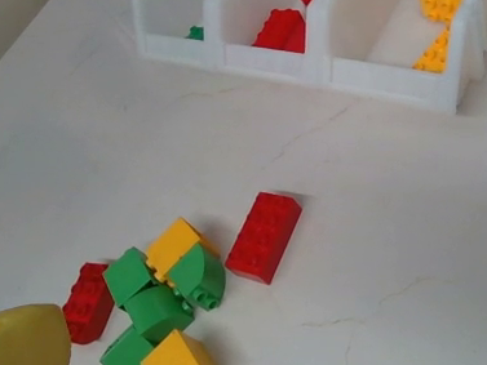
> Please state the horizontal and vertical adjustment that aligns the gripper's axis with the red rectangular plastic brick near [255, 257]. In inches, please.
Move 1.7 in left and 6.1 in down.
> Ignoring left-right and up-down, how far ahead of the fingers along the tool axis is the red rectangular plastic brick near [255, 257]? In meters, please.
Roughly 0.216 m ahead of the tips.
